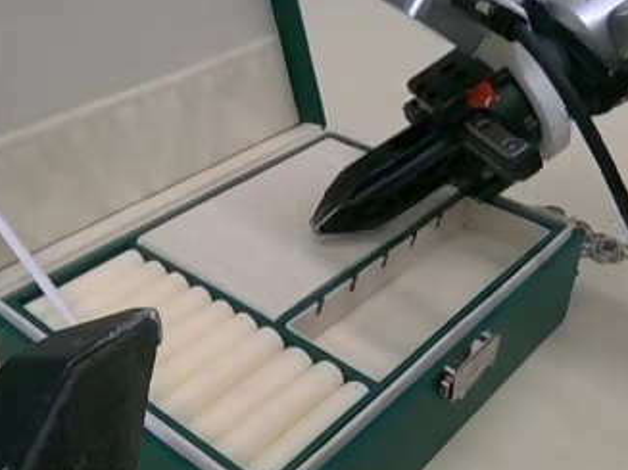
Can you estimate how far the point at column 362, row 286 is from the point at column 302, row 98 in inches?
roughly 6.1 inches
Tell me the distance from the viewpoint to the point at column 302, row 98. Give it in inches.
roughly 17.7 inches
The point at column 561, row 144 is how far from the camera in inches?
roughly 12.3 inches
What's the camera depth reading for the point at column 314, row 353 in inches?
roughly 11.5 inches
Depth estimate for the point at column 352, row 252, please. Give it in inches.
roughly 13.7 inches
